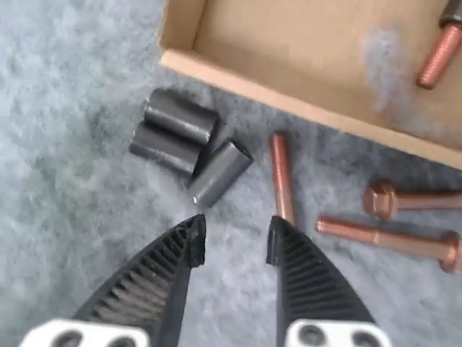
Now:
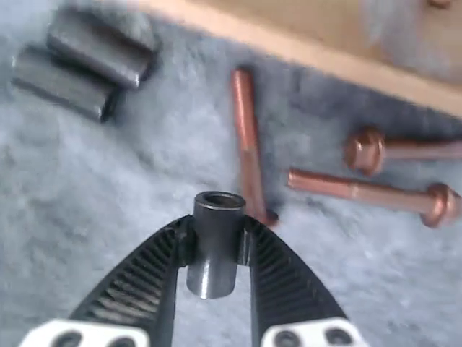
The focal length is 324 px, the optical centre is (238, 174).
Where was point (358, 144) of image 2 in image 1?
[374, 193]
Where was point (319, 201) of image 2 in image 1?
[345, 246]
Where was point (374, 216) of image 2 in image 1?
[396, 261]
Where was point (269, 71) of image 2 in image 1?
[300, 136]
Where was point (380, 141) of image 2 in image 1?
[392, 191]
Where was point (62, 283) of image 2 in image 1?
hidden
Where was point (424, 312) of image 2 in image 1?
out of view
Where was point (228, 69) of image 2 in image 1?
[268, 134]
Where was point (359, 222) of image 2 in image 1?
[383, 267]
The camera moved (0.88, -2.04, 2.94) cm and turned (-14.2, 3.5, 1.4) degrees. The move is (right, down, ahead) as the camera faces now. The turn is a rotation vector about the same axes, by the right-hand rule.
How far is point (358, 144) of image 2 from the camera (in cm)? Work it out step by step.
Same point in image 1: (374, 193)
Lens distortion: small
Without the rotation = (374, 193) rotated by (14.2, -3.5, -1.4) degrees = (353, 109)
Shift in y = 109 − 144 = -35 px
Pixels from centre = 109 − 174 = -65 px
Depth = (focal length × move down − pixels from centre × move ahead) ÷ shift = (324 × (-2.04) − (-65) × 2.94) ÷ (-35) = (-660.96 − (-191.1)) ÷ (-35) = -469.86 ÷ (-35) = 13.4 cm
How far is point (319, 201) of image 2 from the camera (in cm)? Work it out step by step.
Same point in image 1: (345, 246)
Lens distortion: small
Without the rotation = (345, 246) rotated by (14.2, -3.5, -1.4) degrees = (322, 162)
Shift in y = 162 − 201 = -39 px
Pixels from centre = 162 − 174 = -12 px
Depth = (focal length × move down − pixels from centre × move ahead) ÷ shift = (324 × (-2.04) − (-12) × 2.94) ÷ (-39) = (-660.96 − (-35.28)) ÷ (-39) = -625.68 ÷ (-39) = 16.0 cm
